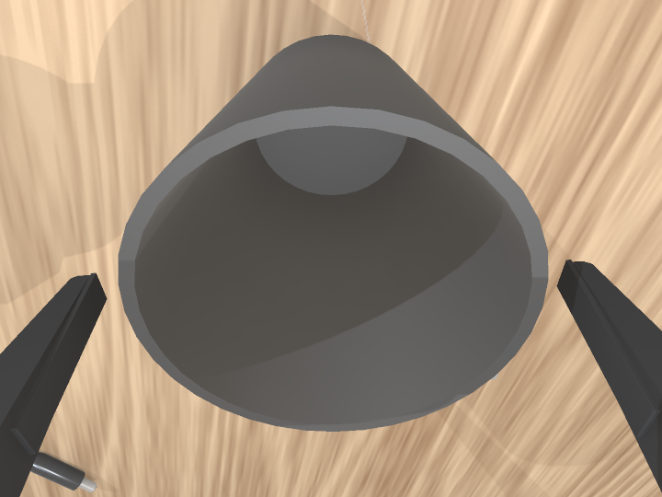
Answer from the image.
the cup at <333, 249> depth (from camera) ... 16.4 cm.
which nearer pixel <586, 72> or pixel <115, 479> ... Pixel <586, 72>.
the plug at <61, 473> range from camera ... 28.7 cm.
